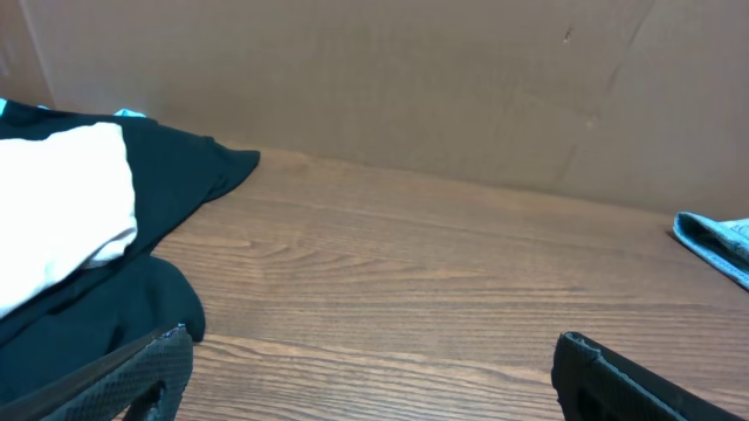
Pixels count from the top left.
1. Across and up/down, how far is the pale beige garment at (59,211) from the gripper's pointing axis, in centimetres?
Go 26.4 centimetres left and 6.5 centimetres down.
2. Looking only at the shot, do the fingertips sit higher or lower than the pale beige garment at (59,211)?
The fingertips are lower in the shot.
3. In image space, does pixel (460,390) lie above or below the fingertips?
In the image, pixel (460,390) is below the fingertips.
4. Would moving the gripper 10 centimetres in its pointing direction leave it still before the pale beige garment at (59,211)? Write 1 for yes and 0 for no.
1
